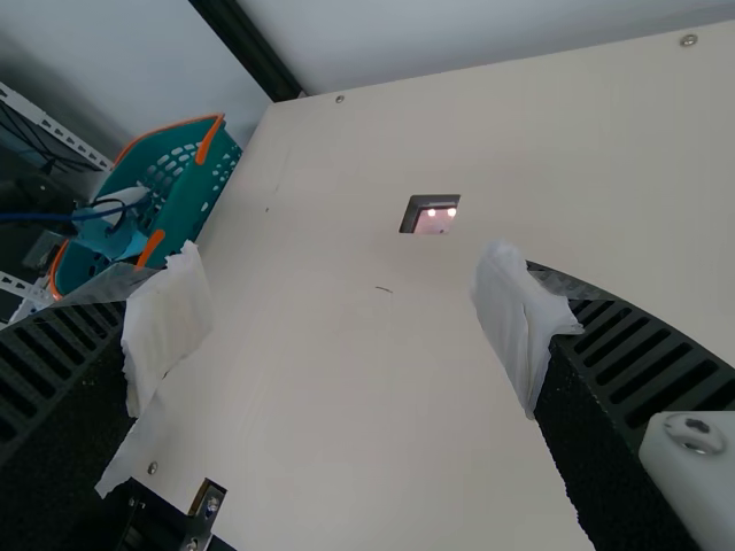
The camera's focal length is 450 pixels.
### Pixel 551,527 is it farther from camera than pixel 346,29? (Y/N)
N.

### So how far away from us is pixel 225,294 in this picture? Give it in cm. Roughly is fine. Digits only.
62

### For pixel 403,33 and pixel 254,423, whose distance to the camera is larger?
pixel 403,33

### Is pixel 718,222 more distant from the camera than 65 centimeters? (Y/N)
N.

